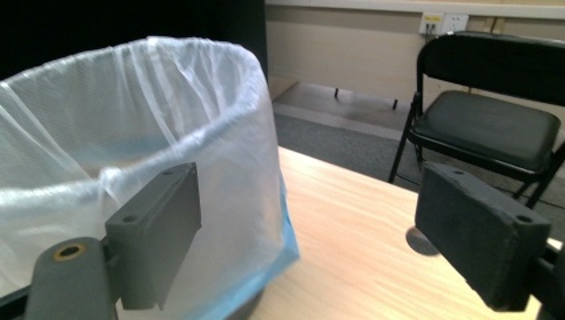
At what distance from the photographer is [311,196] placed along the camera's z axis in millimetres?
486

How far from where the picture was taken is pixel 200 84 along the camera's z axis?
0.302 meters

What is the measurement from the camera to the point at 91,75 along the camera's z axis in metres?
0.294

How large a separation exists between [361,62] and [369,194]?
1248mm

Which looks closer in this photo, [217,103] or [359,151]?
[217,103]

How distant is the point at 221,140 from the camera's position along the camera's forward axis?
0.162 m

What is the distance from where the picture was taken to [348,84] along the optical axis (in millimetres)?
1671

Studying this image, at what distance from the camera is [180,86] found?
1.024ft

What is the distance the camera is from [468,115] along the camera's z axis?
1.045 metres

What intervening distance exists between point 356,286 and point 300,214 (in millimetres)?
137

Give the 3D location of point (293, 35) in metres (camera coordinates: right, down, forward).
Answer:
(0.072, -0.721, 1.660)

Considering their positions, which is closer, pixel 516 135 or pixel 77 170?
pixel 77 170

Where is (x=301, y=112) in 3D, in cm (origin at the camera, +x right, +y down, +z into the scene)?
(14.4, -33.5, 202.4)

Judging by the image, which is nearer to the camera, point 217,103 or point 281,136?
point 217,103

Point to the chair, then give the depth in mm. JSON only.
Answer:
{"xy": [493, 114], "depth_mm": 1041}

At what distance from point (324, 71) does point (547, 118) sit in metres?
1.041

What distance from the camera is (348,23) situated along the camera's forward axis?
146.1 cm

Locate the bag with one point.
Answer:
[133, 166]

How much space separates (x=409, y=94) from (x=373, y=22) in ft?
1.358
